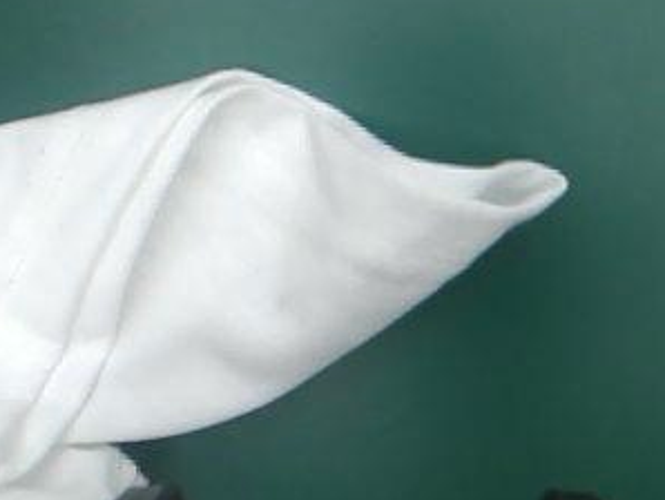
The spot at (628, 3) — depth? 21.8 centimetres
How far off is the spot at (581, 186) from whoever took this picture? 22.3 centimetres
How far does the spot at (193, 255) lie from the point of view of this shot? 22.0 centimetres
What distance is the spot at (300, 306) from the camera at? 21.5 centimetres
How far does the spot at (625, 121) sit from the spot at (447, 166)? 3.8 centimetres
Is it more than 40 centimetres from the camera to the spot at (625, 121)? No
